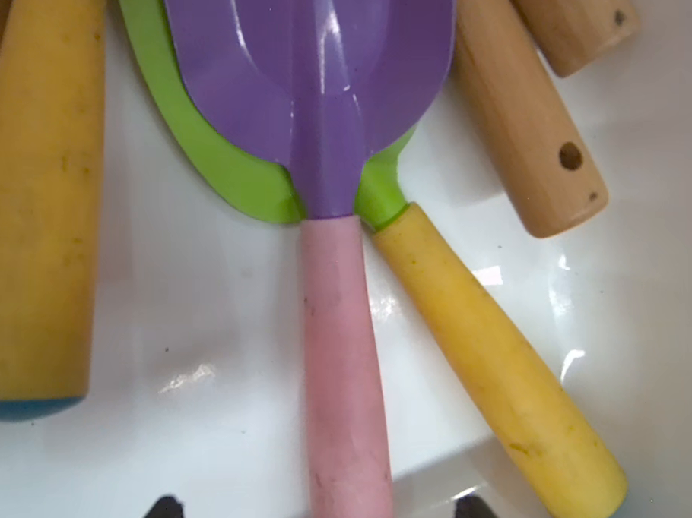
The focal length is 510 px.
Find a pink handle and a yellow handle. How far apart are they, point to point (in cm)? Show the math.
Pink handle: at (351, 503), depth: about 13.7 cm
Yellow handle: at (550, 440), depth: about 14.0 cm
Gap across the image: about 5.7 cm
Depth gap = 14.0 - 13.7 = 0.3 cm
Distance = sqrt(gap across the image^2 + depth gap^2) = sqrt(5.7^2 + 0.3^2) = 5.7 cm
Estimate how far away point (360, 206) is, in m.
0.144
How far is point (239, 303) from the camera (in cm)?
15.2
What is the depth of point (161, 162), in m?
0.143
